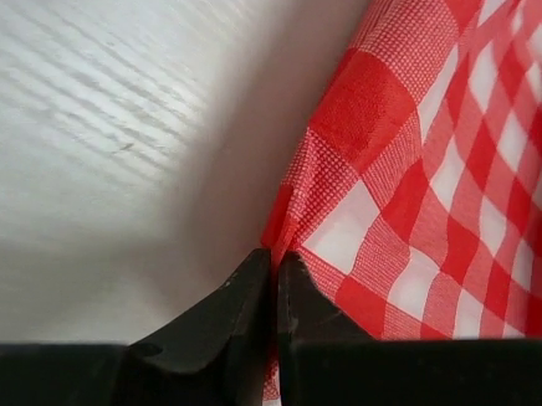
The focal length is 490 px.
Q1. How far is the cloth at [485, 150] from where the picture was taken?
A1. 242 millimetres.

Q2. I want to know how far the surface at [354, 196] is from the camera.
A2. 177 millimetres.

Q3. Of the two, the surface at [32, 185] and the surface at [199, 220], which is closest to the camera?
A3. The surface at [32, 185].

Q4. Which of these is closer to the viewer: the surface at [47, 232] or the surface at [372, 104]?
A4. The surface at [47, 232].

